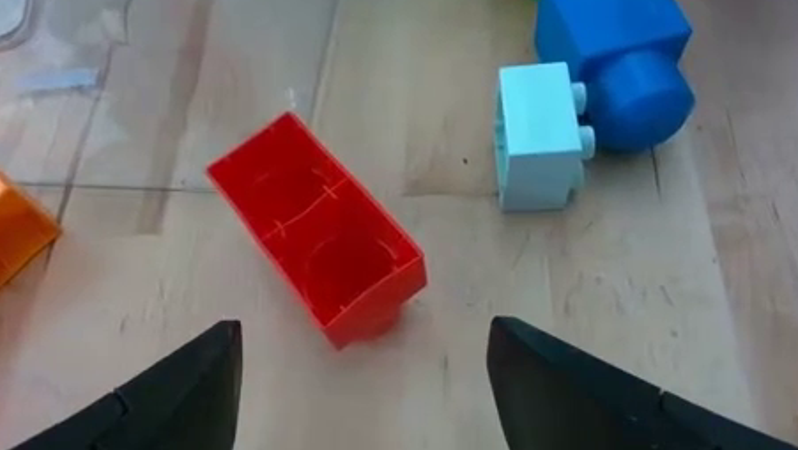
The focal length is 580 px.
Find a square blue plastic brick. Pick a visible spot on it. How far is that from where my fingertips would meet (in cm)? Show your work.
Where the fingertips would meet: at (369, 341), depth ≈ 11.0 cm
Square blue plastic brick: at (613, 25), depth ≈ 16.8 cm
Forward = object depth - fingertip depth = 16.8 - 11.0 = 5.8 cm
Right of the fingertips ≈ 7.8 cm
Down from the fingertips ≈ -8.3 cm
Straight-line distance = sqrt(forward^2 + right^2 + down^2) = sqrt(5.8^2 + 7.8^2 + (-8.3)^2) = 12.8 cm
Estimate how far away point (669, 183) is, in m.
0.174
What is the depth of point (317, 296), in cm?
15.2
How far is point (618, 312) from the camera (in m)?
0.161
